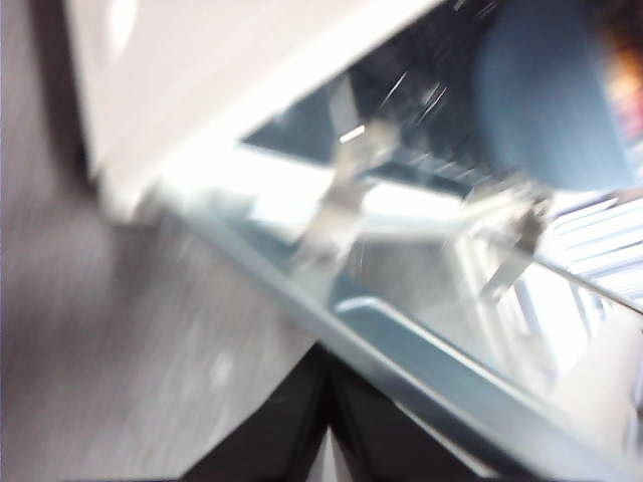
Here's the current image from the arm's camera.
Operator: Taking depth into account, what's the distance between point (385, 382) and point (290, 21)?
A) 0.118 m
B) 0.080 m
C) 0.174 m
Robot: B
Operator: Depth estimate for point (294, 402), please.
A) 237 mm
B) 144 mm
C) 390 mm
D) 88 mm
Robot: D
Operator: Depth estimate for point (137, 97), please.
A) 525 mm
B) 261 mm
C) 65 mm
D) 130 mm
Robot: D
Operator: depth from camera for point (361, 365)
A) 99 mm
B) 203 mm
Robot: A
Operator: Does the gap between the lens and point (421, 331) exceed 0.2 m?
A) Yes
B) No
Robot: B
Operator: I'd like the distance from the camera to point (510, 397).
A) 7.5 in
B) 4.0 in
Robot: B
